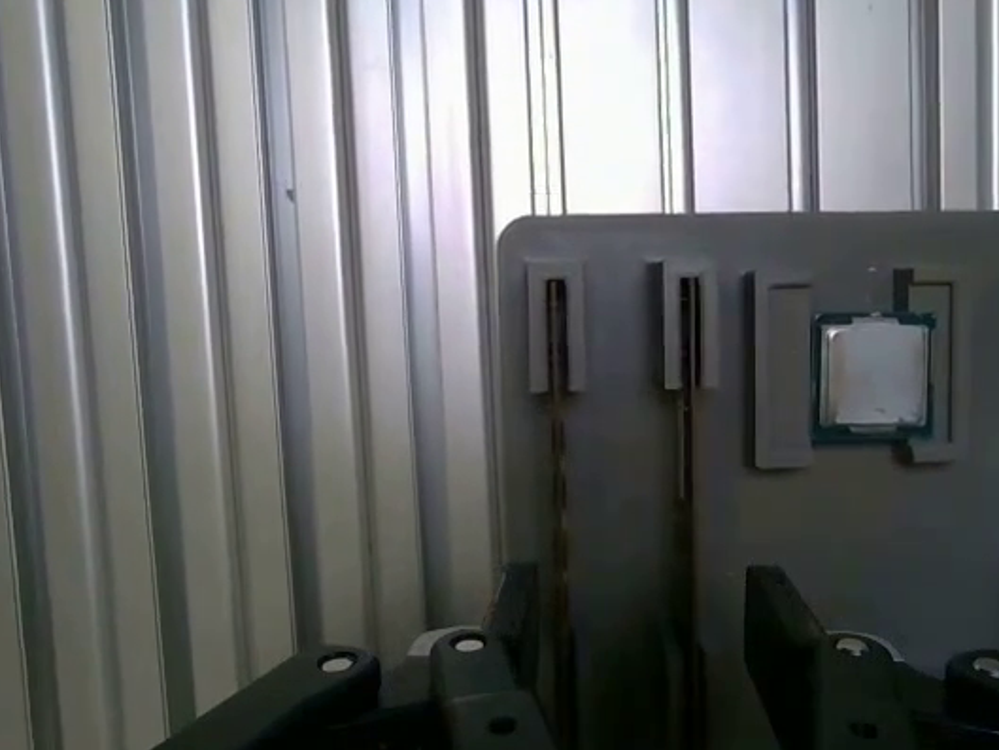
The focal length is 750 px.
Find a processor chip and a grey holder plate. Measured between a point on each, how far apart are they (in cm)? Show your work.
Processor chip: at (873, 356), depth ≈ 21.3 cm
Grey holder plate: at (901, 543), depth ≈ 23.0 cm
Offset across the image ≈ 6.0 cm
Depth offset = 23.0 - 21.3 = 1.7 cm
Distance = sqrt(offset across the image^2 + depth offset^2) = sqrt(6.0^2 + 1.7^2) = 6.2 cm
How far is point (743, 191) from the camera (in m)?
0.226
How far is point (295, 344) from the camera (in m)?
0.222
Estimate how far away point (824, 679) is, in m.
0.098
